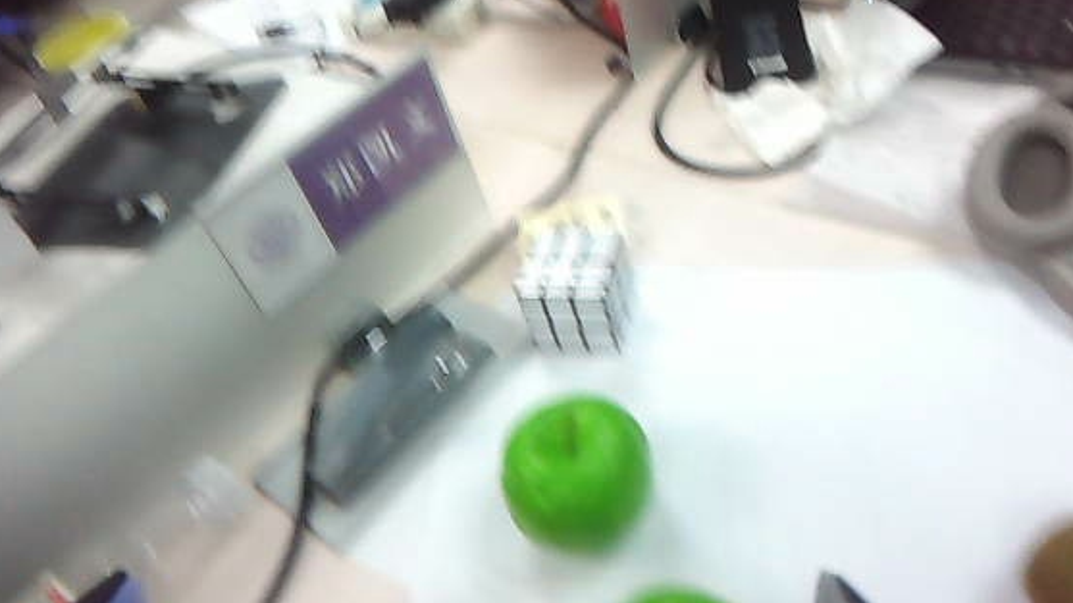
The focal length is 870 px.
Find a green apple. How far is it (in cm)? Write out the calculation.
Position in the image: (576, 474)
Edge pixels: (575, 397), (575, 550)
Size in pixels = 550 − 397 = 153 px
True size ≈ 7.4 cm
Depth = focal length × true size ÷ size in pixels = 870 × 7.4 ÷ 153 = 42.1 cm
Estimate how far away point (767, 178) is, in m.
0.65
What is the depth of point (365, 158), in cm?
55.7
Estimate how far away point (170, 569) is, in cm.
50.8
